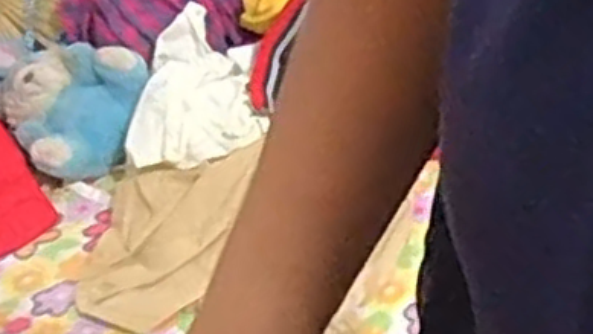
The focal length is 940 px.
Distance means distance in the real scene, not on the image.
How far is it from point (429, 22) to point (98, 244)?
0.976 metres

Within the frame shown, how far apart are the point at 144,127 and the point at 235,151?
0.471 feet

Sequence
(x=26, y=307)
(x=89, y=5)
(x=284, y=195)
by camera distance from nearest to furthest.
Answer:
(x=284, y=195) < (x=26, y=307) < (x=89, y=5)

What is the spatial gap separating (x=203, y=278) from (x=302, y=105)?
835 millimetres

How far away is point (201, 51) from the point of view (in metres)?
1.337

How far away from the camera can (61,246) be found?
125.0cm

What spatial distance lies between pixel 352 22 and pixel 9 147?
110.2 centimetres

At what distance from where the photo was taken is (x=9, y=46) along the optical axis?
140.3cm

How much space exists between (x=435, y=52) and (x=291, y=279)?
9.3 cm

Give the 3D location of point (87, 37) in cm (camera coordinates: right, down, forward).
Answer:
(-31.4, -19.5, 140.7)

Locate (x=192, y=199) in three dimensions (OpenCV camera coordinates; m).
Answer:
(-0.131, 0.039, 1.203)

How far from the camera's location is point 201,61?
4.361 feet

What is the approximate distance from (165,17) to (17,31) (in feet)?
0.993

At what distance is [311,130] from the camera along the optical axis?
328mm

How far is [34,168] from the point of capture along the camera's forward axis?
4.276 ft

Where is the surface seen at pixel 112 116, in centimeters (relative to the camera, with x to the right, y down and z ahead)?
(-25.2, -6.9, 129.0)

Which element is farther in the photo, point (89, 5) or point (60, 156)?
point (89, 5)

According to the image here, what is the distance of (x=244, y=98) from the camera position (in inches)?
50.03

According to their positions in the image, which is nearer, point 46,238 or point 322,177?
point 322,177

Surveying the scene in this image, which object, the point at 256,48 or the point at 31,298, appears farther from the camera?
the point at 256,48

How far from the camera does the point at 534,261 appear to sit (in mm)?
268

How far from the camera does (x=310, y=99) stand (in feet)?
1.108

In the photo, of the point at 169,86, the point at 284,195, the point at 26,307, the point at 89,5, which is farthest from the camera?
the point at 89,5
